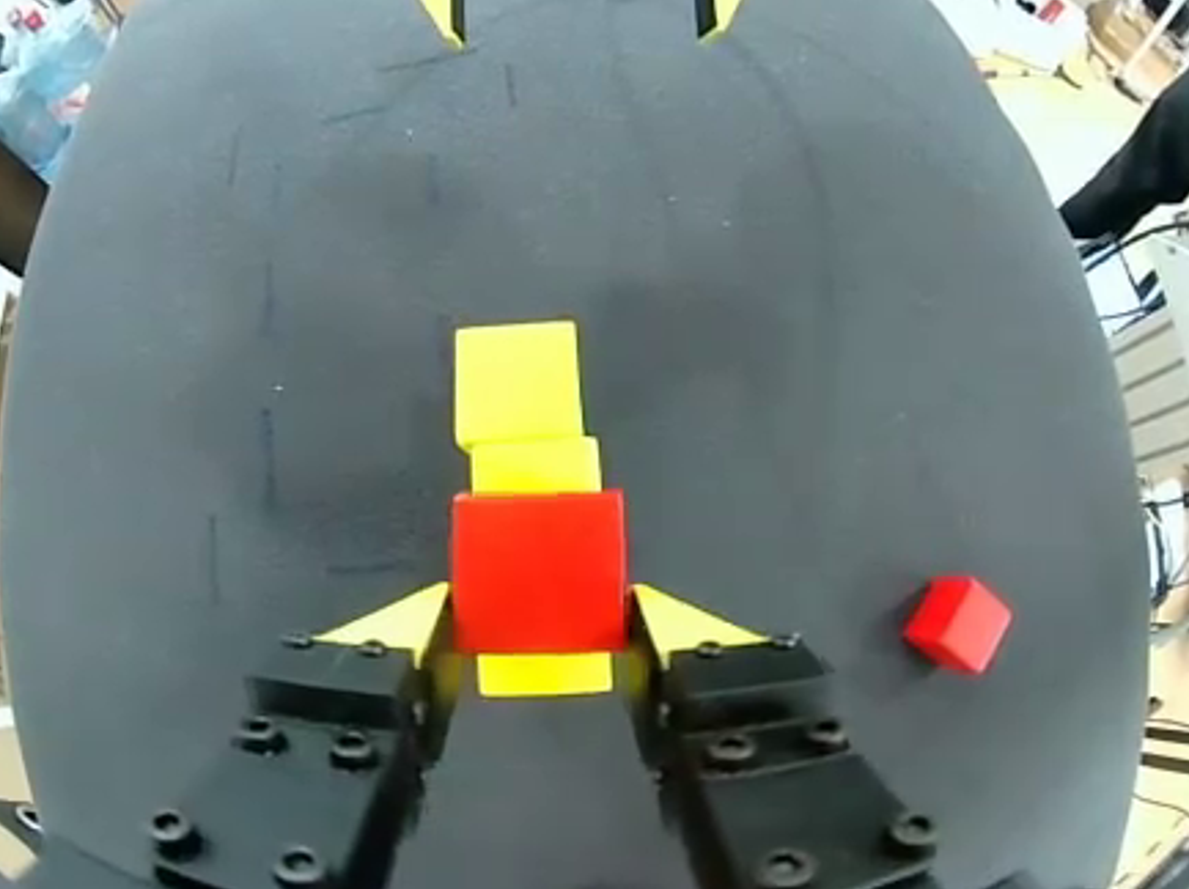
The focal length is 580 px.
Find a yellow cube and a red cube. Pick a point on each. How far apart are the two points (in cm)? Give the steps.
Yellow cube: at (517, 374), depth: about 14.2 cm
Red cube: at (542, 580), depth: about 11.3 cm
Gap across the image: about 4.2 cm
Depth gap = 14.2 - 11.3 = 2.9 cm
Straight-line distance = sqrt(gap across the image^2 + depth gap^2) = sqrt(4.2^2 + 2.9^2) = 5.1 cm
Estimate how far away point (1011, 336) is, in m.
0.228
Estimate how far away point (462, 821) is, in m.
0.180
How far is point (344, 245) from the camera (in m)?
0.258
